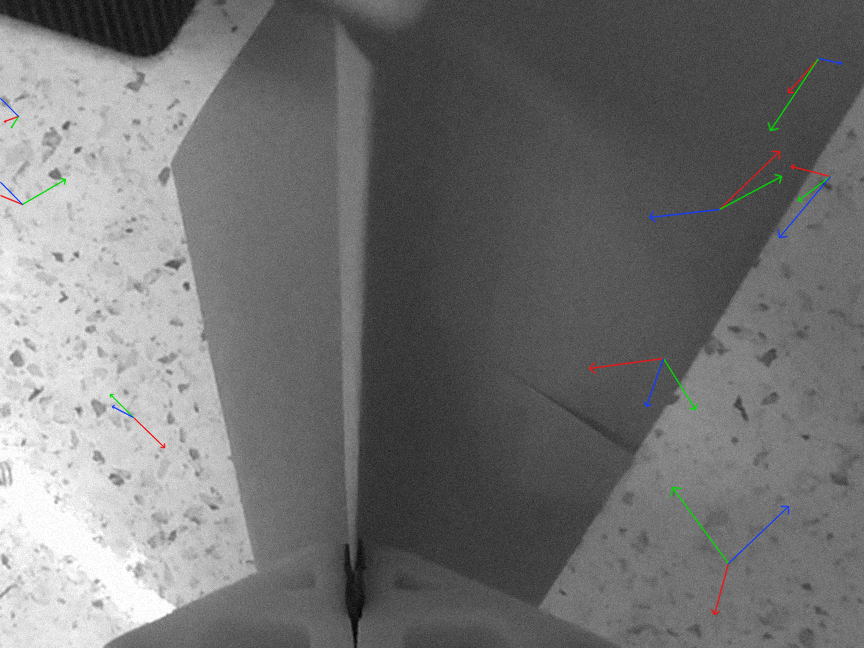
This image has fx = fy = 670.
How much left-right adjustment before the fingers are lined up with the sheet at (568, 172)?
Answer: Right: 3.6 centimeters.
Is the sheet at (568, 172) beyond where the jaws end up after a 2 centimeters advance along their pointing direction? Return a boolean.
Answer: True
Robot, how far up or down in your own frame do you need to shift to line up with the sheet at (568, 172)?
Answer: Up: 4.6 centimeters.
